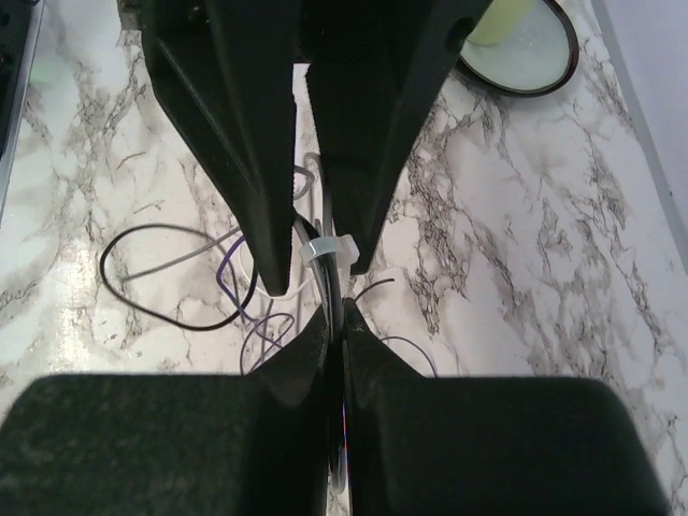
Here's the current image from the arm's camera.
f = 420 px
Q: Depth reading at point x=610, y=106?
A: 54.5 centimetres
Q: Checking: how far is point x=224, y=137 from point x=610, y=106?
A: 59.7 centimetres
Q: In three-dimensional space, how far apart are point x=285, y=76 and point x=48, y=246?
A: 37.0 centimetres
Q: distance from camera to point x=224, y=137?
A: 11.4 centimetres
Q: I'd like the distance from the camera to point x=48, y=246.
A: 36.6 centimetres
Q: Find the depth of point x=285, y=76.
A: 9.3 centimetres
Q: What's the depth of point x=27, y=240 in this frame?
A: 36.5 centimetres
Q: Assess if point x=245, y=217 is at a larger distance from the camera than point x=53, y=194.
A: No
